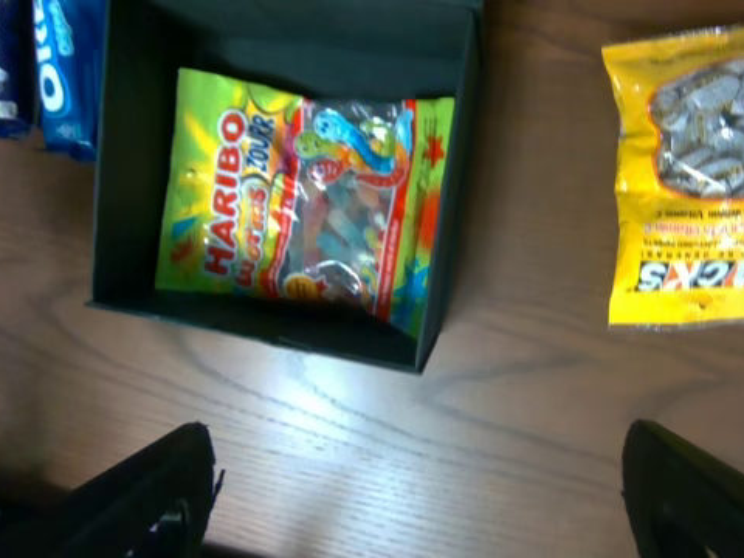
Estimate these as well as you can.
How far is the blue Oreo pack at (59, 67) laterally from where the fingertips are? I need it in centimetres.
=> Just about 22.4 cm to the left.
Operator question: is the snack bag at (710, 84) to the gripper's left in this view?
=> No
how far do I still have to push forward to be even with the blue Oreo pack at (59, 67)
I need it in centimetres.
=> Around 26.7 cm forward.
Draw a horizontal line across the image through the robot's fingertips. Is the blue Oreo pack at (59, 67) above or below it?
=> In the image, the blue Oreo pack at (59, 67) is above the robot's fingertips.
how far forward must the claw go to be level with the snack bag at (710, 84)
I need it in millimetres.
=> The snack bag at (710, 84) is 211 mm ahead.
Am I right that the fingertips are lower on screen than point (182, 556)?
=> No.
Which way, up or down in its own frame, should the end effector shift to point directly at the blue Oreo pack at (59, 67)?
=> Move the gripper up.
